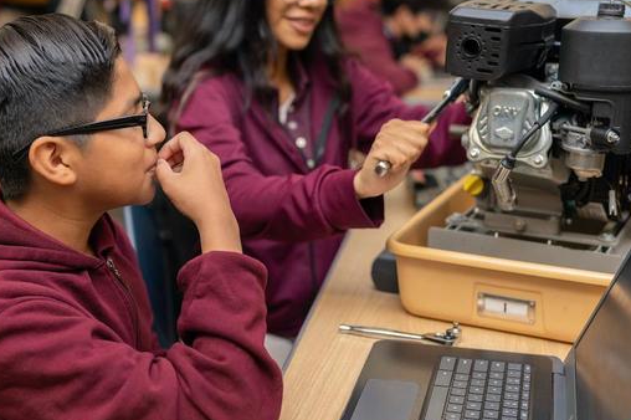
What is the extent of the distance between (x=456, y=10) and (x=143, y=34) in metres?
3.11

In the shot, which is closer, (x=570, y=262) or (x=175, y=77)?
(x=570, y=262)

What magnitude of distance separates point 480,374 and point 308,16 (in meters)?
0.87

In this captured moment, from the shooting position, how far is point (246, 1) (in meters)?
1.76

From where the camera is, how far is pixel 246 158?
1.64 meters

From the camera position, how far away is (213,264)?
43.4 inches

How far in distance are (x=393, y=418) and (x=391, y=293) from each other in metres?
0.41

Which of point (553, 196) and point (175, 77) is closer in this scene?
point (553, 196)

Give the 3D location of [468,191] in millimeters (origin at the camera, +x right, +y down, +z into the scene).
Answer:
(237, -28, 1423)

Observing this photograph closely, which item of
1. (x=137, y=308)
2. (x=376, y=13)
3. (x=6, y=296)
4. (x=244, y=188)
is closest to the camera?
(x=6, y=296)

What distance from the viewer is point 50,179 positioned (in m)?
1.08

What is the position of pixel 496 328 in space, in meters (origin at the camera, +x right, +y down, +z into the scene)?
(0.26, 0.17, 1.33)

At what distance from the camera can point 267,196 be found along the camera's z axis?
1545 millimetres

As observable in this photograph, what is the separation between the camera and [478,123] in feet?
4.17

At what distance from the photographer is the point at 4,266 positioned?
3.36 feet

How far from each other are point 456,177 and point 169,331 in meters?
0.66

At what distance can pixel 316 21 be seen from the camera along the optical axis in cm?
181

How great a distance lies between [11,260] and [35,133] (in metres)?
0.15

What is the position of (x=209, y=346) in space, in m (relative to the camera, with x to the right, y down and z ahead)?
(-0.12, 0.15, 1.05)

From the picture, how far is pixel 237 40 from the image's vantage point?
1.76 meters

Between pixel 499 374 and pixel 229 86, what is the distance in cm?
83

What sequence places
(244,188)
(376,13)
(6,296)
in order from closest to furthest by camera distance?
(6,296) < (244,188) < (376,13)
